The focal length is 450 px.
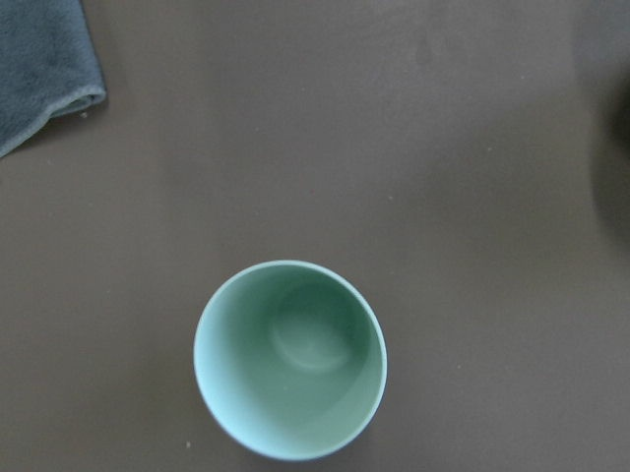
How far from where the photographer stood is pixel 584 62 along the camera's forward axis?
0.806 ft

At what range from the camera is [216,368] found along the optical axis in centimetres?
20.0

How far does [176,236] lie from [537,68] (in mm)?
227

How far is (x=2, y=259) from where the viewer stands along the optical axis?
0.291 m

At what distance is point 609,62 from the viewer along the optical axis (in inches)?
9.60

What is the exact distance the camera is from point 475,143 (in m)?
0.252

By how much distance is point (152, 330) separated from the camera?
0.276m

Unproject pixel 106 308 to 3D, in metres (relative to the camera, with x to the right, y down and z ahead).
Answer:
(-0.129, 0.045, 0.280)

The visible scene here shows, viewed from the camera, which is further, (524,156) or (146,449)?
(146,449)

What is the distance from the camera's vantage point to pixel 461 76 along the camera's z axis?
254 millimetres

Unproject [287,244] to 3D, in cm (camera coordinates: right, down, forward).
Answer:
(-1.7, 0.6, 26.6)

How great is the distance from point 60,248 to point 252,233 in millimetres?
124

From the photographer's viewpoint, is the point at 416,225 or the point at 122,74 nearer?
the point at 416,225

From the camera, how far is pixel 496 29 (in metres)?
0.252

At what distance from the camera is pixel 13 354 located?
0.288 m

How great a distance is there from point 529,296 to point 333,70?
16.8cm

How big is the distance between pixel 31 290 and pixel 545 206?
312 mm

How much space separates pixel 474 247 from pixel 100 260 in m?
0.223

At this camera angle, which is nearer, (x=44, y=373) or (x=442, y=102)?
(x=442, y=102)

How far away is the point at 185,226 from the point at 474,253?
0.553 feet

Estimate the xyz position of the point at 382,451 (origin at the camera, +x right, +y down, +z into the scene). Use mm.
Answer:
(37, 122, 255)
